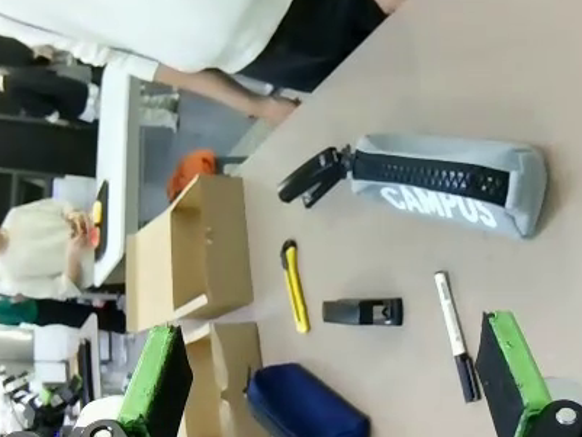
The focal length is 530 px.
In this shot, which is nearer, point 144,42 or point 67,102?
point 144,42

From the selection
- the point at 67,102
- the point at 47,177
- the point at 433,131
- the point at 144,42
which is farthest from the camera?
the point at 47,177

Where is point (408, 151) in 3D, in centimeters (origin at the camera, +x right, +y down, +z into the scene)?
(11.4, -6.5, 50.3)

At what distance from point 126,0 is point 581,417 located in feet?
2.59

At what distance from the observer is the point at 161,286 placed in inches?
42.38

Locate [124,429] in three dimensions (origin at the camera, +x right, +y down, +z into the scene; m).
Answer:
(-0.034, 0.043, 0.099)

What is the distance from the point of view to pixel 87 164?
651.0 centimetres

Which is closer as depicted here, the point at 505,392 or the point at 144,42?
the point at 505,392

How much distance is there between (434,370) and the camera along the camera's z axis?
21.14 inches

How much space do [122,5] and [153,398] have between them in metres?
0.75

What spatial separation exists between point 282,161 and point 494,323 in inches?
29.57

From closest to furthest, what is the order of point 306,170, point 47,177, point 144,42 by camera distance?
point 306,170
point 144,42
point 47,177

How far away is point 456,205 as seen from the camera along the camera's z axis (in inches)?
17.91

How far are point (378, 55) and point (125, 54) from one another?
461 millimetres

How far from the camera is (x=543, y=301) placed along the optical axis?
429 mm

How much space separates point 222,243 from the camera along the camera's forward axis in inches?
36.56

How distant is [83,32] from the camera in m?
0.78

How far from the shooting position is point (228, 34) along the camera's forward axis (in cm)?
77.8

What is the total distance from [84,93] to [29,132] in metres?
2.62

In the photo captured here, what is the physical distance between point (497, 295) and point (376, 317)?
0.523ft

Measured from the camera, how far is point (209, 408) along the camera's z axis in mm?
978

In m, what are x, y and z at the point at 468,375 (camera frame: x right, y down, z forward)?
(0.174, 0.156, 0.488)

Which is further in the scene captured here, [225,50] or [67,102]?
[67,102]
